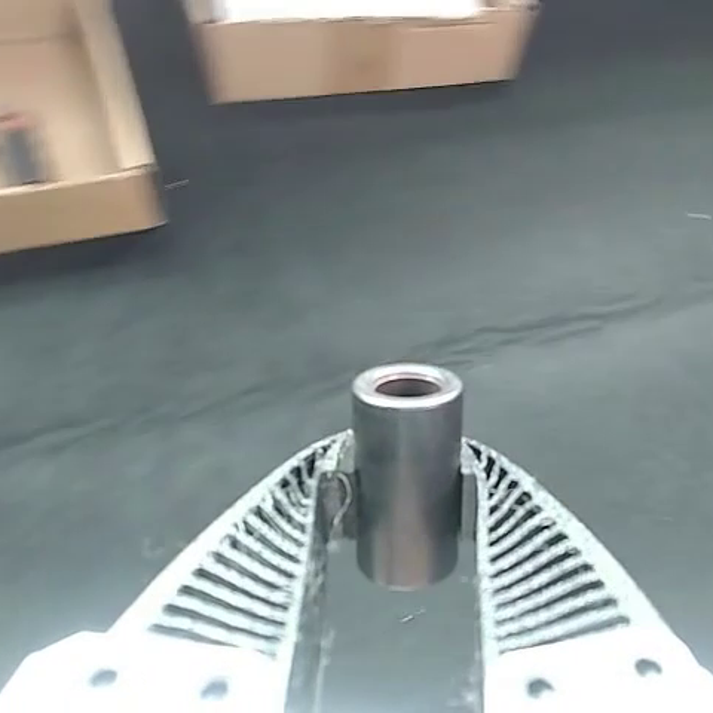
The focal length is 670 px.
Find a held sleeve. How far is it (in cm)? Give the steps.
Position in the image: (407, 489)
Edge pixels: (355, 476), (461, 476)
Apparent span = 461 − 355 = 106 px
Actual span ≈ 1.9 cm
Depth = focal length × actual span ÷ apparent span = 670 × 1.9 ÷ 106 = 12.0 cm
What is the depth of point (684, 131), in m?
0.437
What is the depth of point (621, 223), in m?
0.386
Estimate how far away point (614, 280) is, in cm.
36.4
